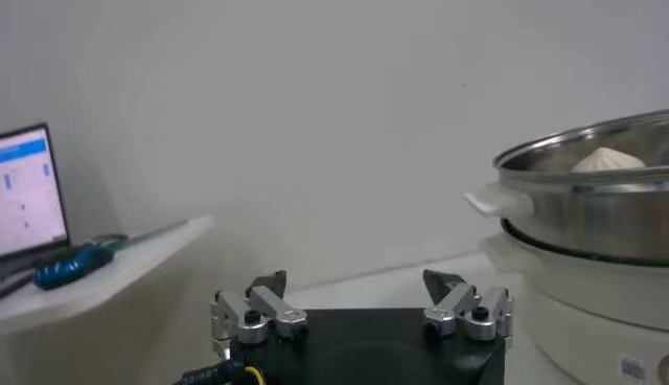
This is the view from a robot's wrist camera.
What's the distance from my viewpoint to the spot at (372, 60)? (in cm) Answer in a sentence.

The distance from the camera to the spot at (372, 60) is 63.5 centimeters.

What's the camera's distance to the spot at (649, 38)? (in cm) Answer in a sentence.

The distance between the lens and the spot at (649, 38) is 58.7 centimeters.

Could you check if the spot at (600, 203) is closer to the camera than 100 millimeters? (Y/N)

N

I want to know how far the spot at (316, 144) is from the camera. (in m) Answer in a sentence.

The distance between the lens and the spot at (316, 144) is 0.672 meters.

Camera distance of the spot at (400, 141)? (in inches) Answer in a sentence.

From where the picture was taken, the spot at (400, 141) is about 26.0 inches away.

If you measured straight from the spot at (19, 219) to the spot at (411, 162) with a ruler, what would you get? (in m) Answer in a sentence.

The spot at (19, 219) and the spot at (411, 162) sit about 0.748 meters from each other.

